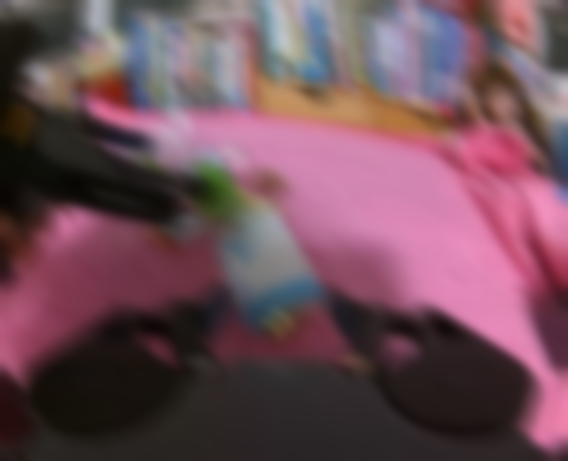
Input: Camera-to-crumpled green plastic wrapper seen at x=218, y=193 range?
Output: 191 millimetres
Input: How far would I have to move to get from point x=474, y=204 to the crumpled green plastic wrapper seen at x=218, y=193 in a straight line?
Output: 332 millimetres
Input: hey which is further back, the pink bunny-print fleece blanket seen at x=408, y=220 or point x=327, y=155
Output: Point x=327, y=155
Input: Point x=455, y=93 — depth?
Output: 430 millimetres
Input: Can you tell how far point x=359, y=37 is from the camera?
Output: 445 millimetres
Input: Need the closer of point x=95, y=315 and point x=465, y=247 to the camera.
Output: Point x=95, y=315
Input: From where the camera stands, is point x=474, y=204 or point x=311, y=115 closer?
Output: Point x=474, y=204
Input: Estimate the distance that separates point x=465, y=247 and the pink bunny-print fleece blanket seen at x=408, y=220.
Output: 72 millimetres
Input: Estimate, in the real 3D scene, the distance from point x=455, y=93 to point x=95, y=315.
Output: 690 millimetres
